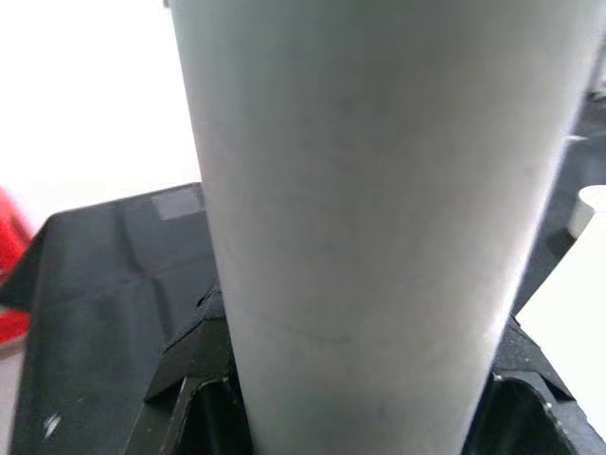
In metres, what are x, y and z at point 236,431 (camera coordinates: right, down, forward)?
(-0.011, 0.034, 0.062)

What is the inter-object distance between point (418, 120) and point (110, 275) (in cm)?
31.6

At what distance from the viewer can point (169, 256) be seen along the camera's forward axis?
32.6cm

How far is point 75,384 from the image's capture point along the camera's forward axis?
221 mm

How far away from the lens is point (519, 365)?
61 mm

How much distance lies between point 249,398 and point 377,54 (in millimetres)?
50

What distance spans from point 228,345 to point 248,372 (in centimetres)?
1.0

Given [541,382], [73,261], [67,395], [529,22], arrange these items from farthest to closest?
[73,261] → [67,395] → [541,382] → [529,22]

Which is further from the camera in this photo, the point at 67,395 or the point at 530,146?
the point at 67,395

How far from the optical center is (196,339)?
0.218 ft

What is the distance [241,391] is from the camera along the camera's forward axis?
59 millimetres

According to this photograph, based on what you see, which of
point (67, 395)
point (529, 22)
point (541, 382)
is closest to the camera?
point (529, 22)

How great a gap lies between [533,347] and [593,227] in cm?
29.6

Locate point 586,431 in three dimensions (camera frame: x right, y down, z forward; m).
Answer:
(0.041, 0.030, 0.056)

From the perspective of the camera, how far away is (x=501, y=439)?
0.201ft

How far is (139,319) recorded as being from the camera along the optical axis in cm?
26.3

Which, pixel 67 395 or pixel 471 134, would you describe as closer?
pixel 471 134

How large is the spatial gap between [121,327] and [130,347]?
0.069 ft

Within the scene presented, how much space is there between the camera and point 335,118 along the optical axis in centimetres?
4.1

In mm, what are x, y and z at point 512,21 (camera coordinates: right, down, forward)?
(20, -19, 37)

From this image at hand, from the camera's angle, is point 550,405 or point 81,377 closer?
point 550,405

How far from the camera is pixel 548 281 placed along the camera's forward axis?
0.293 metres
